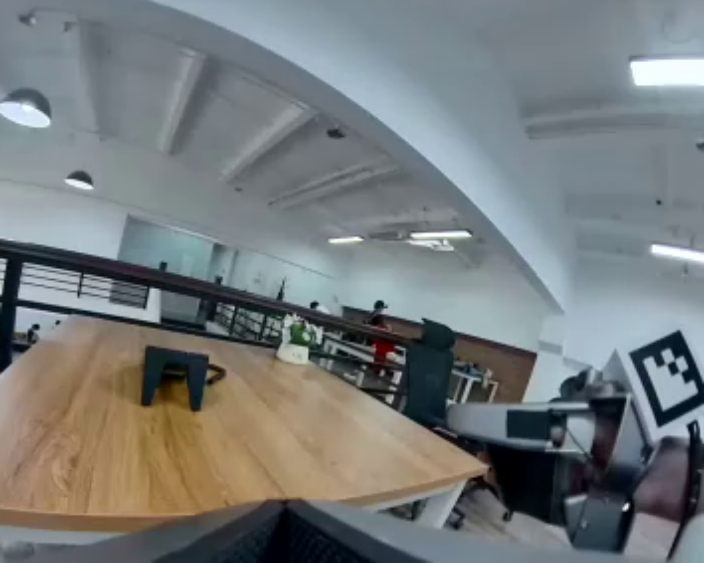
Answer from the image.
Query: Report the depth value at point (502, 197).
Options: 19.2 ft | 1.9 ft | 4.2 ft | 8.9 ft
Result: 8.9 ft
Query: Tell me the distance from the camera to point (514, 162).
Options: 9.4 ft | 4.8 ft
Result: 9.4 ft
Query: what depth is point (136, 464) at
Options: 0.8 ft | 1.2 ft
Result: 0.8 ft
Query: Which is at a greater distance from the camera, point (257, 363) or point (444, 293)?
Options: point (444, 293) | point (257, 363)
Result: point (444, 293)
Query: How far away from the viewer does point (166, 130) sit?
Options: 26.3 ft | 13.7 ft
Result: 13.7 ft
